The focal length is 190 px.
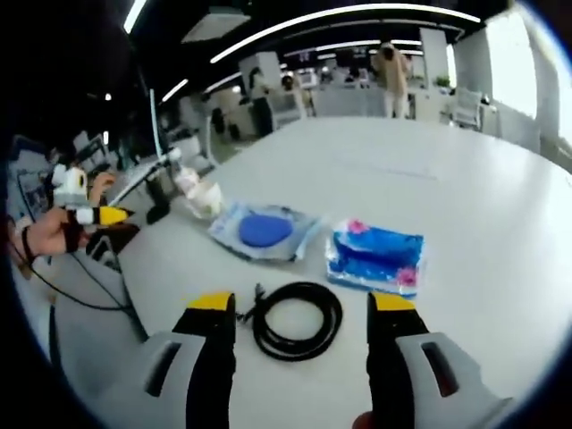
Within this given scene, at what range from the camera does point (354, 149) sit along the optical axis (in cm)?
54.6

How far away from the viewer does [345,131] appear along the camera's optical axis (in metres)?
0.714

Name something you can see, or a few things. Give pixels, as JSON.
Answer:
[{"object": "coiled black cable", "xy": [298, 319]}]

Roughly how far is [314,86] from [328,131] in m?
2.896

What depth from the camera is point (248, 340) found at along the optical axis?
0.187 m

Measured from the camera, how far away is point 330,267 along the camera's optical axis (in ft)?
0.791

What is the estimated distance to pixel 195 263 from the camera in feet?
1.017

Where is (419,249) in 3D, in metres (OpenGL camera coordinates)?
(0.155, -0.049, -0.194)

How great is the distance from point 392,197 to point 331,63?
3.404 meters

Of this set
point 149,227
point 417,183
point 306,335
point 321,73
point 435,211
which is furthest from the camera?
point 321,73

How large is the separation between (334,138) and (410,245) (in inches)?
21.62

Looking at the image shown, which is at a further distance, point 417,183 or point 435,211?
point 417,183

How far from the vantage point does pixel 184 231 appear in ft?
1.317

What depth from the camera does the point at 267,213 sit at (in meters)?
0.368

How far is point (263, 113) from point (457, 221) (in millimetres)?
3504

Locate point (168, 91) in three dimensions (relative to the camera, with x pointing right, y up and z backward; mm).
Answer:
(-3038, 2860, -3161)

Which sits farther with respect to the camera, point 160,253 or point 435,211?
point 160,253

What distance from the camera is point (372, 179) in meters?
0.400
